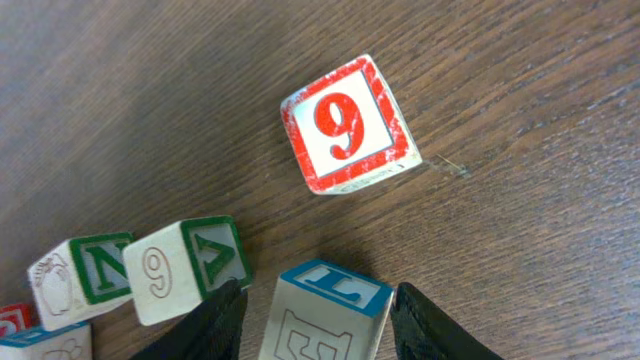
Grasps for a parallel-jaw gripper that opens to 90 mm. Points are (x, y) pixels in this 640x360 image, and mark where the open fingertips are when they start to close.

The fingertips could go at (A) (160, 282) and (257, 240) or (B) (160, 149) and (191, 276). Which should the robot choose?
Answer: A

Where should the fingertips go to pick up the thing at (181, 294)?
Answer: [[187, 197], [224, 334]]

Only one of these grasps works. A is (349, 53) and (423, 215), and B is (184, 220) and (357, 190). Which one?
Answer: A

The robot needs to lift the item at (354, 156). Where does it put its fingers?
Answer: [[296, 171], [440, 104]]

